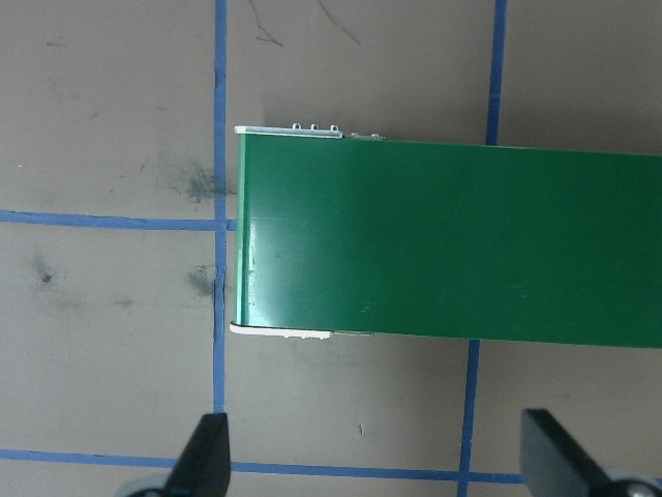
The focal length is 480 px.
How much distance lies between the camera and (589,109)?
0.422m

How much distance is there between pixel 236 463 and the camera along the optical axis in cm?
46.9

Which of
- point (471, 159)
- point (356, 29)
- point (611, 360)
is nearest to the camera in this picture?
point (471, 159)

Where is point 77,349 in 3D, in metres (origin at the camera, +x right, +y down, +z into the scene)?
(-0.249, 0.099, 0.457)

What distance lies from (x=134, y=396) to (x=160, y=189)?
7.91 inches

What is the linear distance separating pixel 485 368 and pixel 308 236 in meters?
0.220

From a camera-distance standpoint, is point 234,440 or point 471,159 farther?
point 234,440

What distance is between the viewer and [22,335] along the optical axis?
17.96 inches

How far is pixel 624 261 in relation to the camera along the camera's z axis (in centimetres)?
36.8

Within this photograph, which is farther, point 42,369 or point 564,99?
point 42,369

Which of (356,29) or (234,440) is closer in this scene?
(356,29)

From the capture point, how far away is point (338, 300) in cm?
37.3

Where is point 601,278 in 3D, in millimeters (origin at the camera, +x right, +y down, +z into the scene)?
(205, 25, 370)

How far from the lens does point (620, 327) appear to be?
1.227ft

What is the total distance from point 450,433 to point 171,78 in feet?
1.376

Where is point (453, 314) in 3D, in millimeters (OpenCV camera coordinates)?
(91, 54, 374)

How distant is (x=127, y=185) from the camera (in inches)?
17.19

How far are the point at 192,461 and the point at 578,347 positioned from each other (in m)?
0.425

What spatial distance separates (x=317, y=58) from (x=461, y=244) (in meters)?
0.206

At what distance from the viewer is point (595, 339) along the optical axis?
37.5 centimetres

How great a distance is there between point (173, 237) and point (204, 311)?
0.074 m

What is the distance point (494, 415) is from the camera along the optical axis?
1.504ft

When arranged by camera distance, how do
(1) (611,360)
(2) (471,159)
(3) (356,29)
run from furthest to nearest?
(1) (611,360)
(3) (356,29)
(2) (471,159)
